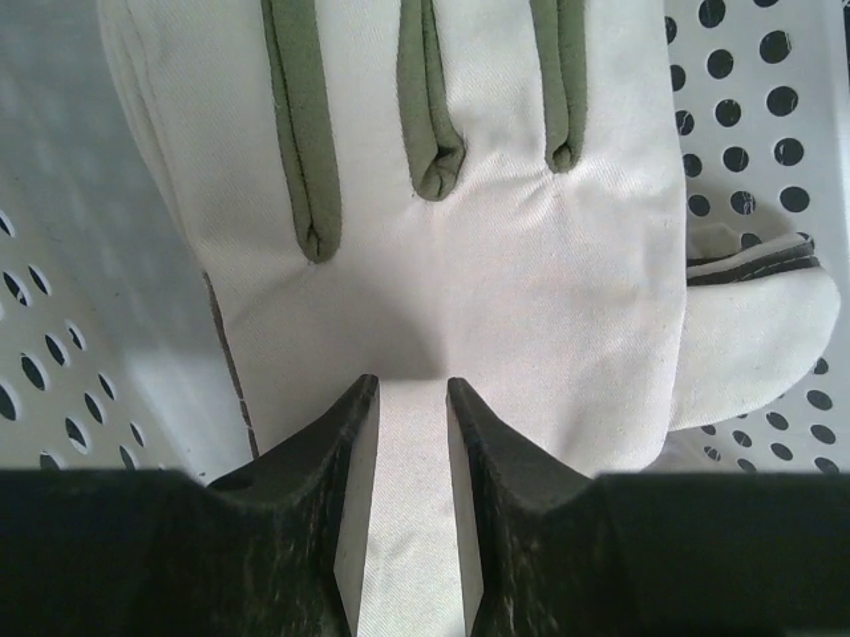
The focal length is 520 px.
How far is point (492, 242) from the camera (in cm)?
13.8
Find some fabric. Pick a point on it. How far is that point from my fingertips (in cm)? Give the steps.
Where the fingertips would meet: pixel (412, 388), depth ≈ 14.9 cm
Fabric: pixel (529, 282), depth ≈ 14.2 cm
Ahead = object depth − fingertip depth = 14.2 − 14.9 = -0.7 cm
Right of the fingertips ≈ 3.2 cm
Down from the fingertips ≈ -3.0 cm
Distance = √(ahead² + right² + down²) = √((-0.7)² + 3.2² + (-3.0)²) = 4.4 cm
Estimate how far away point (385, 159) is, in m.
0.12
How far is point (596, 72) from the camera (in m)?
0.13
